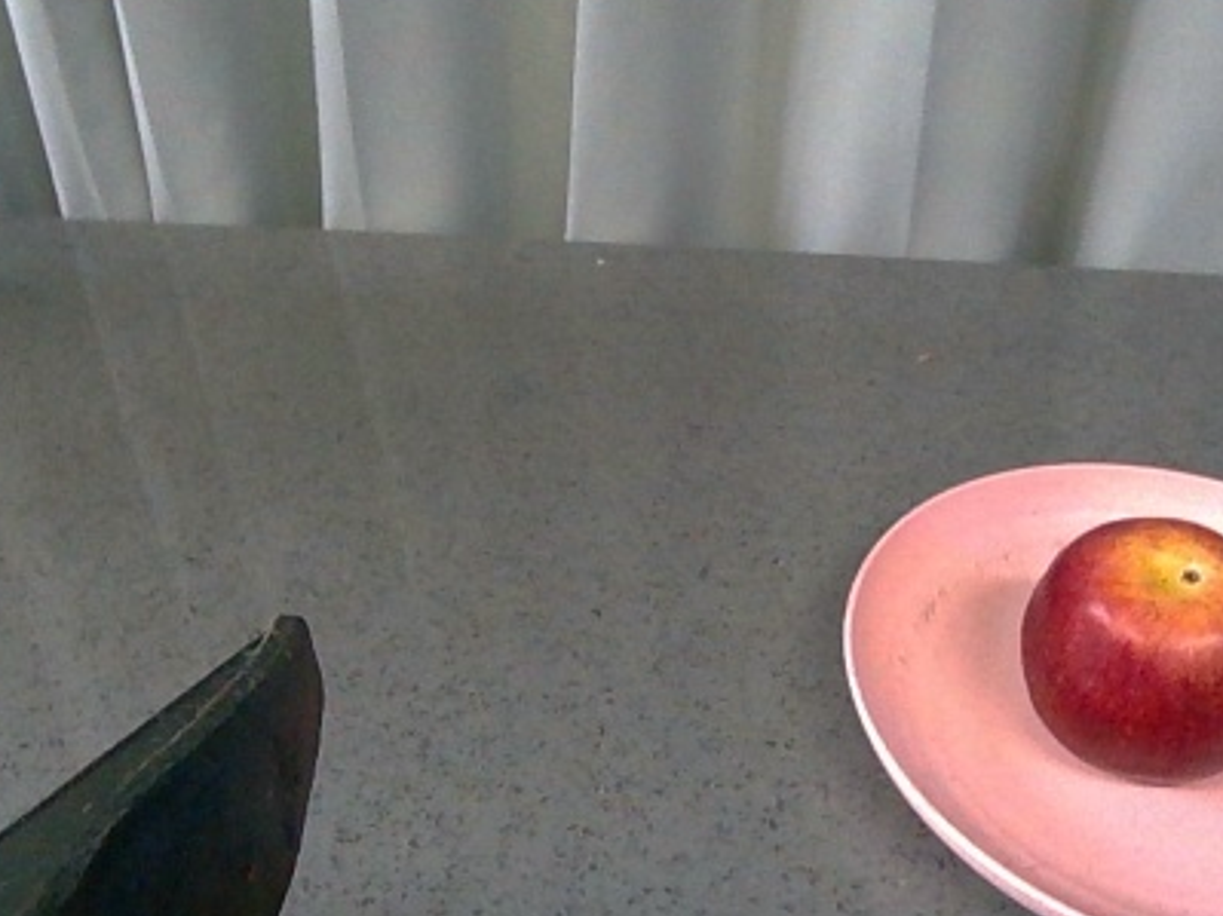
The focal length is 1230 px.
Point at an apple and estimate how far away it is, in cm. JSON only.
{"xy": [1157, 632], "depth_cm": 35.8}
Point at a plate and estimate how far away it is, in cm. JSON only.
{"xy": [1169, 899], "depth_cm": 35.0}
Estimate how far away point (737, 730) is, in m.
0.41
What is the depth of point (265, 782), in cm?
9.0
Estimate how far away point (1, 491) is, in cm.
52.9
